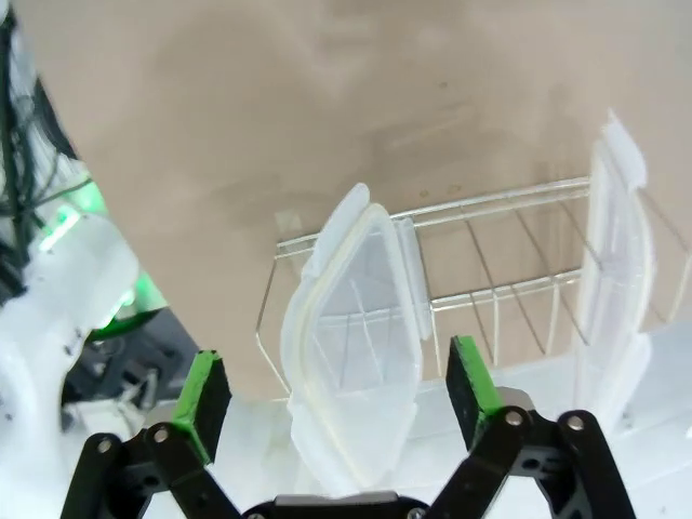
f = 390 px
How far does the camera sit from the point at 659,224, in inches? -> It's 10.7 inches away.
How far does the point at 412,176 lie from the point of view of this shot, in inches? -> Looks like 11.1 inches.
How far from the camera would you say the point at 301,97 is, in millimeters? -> Depth: 255 millimeters.
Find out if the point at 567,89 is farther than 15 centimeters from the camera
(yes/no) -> yes
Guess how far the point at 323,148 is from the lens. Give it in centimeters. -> 27.5 centimeters from the camera.
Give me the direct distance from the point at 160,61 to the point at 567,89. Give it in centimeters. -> Roughly 29.6 centimeters.
